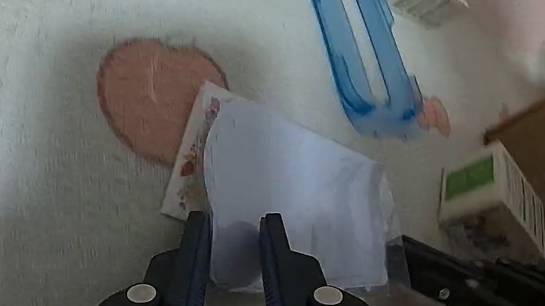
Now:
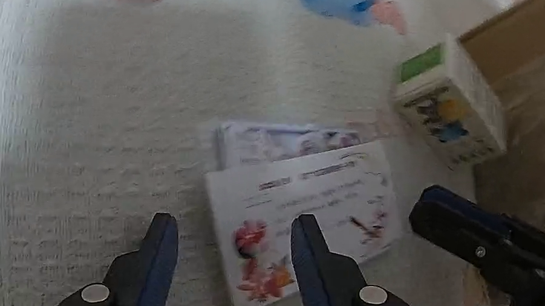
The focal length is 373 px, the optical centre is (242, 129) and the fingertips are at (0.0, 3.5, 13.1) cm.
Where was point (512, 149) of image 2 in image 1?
out of view
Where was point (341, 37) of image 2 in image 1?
[391, 161]
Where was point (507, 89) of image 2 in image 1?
out of view
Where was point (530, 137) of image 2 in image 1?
out of view
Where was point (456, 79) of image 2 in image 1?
[507, 198]
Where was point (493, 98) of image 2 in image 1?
[534, 198]
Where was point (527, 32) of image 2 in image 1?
out of view
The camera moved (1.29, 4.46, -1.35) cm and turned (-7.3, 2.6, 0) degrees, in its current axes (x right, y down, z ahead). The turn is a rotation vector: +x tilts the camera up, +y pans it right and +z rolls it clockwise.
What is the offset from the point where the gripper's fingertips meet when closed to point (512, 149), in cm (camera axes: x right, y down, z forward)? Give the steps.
Match in image 1: out of view, so can't triangulate
Depth by eye ≈ 22.7 cm
Right of the camera ≈ 20.5 cm
Down from the camera ≈ 1.5 cm
Offset = (right, down, depth) - fingertips = (20.5, 1.5, 22.7) - (0.0, 3.5, 13.1) = (20.5, -2.0, 9.6) cm
Between the fingers? no
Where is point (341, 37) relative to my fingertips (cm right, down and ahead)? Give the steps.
Match in image 1: (391, 161)
Lens distortion: too large to triangulate
Depth by eye ≈ 20.4 cm
Right of the camera ≈ 5.7 cm
Down from the camera ≈ -5.3 cm
Offset = (right, down, depth) - fingertips = (5.7, -5.3, 20.4) - (0.0, 3.5, 13.1) = (5.7, -8.8, 7.3) cm
Between the fingers? no
